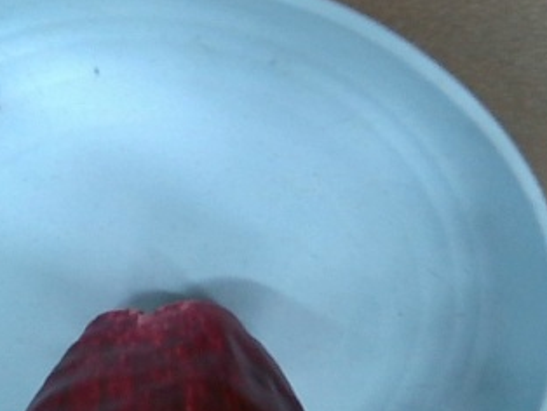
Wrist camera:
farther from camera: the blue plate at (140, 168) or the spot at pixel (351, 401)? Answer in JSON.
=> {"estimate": "spot at pixel (351, 401)"}
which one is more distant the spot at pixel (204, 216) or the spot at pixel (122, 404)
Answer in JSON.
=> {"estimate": "spot at pixel (204, 216)"}
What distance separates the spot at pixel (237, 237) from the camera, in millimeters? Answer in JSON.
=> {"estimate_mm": 169}
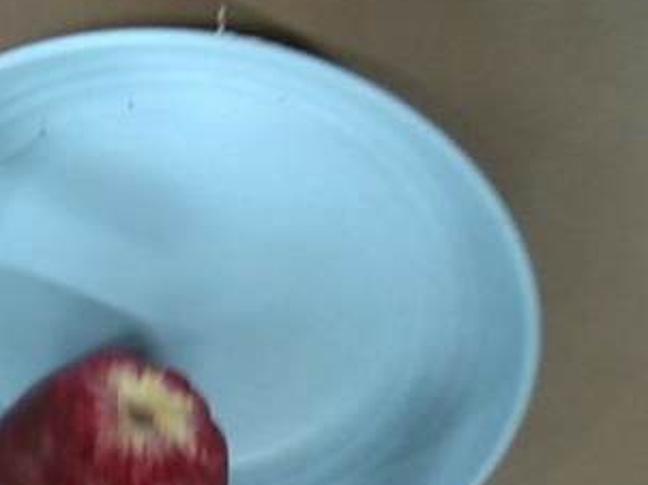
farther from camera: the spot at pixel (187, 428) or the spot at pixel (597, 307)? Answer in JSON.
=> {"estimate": "spot at pixel (597, 307)"}
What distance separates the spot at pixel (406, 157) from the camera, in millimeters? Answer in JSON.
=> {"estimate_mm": 217}
